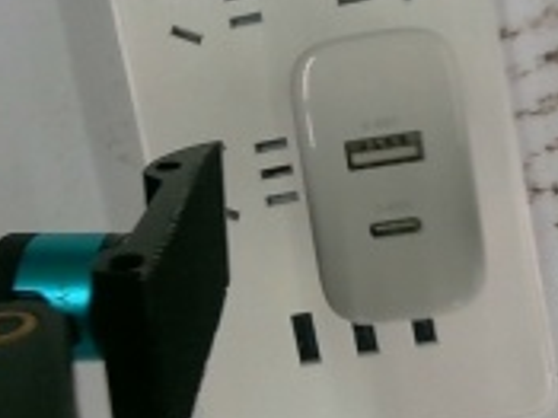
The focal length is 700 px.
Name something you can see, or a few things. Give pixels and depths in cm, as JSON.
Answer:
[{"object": "small white charger", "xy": [387, 173], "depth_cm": 15.9}]

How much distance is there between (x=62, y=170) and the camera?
20.1 cm

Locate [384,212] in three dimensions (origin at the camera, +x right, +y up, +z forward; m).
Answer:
(0.025, -0.001, 0.160)

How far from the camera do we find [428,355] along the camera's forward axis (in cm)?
16.6

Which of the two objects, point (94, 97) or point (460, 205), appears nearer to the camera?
point (460, 205)

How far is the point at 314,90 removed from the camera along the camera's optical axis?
158 mm

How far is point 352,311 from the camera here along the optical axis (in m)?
0.165

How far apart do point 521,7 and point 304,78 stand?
65 mm

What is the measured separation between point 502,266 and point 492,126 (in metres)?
0.033

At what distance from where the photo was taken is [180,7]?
160mm

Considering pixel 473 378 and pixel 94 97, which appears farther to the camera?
pixel 94 97

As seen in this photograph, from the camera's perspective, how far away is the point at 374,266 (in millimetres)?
163

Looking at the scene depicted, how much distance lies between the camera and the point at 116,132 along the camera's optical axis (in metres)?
0.197

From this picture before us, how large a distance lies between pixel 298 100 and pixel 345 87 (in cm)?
1.1

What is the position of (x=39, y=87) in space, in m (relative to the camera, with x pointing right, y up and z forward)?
(-0.067, 0.034, 0.198)

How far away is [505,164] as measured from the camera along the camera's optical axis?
155 millimetres

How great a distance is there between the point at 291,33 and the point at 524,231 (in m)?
0.070

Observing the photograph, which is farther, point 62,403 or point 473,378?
point 473,378
